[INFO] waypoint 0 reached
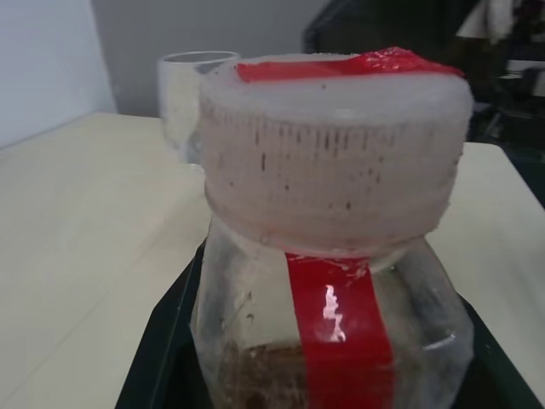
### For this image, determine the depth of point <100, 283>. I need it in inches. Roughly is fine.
11

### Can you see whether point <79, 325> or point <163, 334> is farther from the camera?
point <79, 325>

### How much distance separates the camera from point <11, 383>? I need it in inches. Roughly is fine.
8

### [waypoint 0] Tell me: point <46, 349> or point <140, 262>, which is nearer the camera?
point <46, 349>

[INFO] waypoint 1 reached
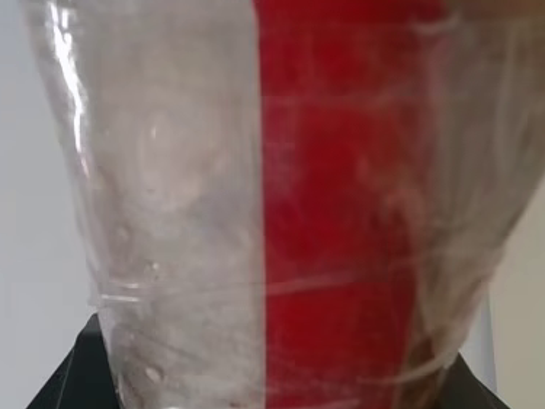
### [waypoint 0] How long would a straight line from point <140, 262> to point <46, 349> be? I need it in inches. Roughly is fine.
4

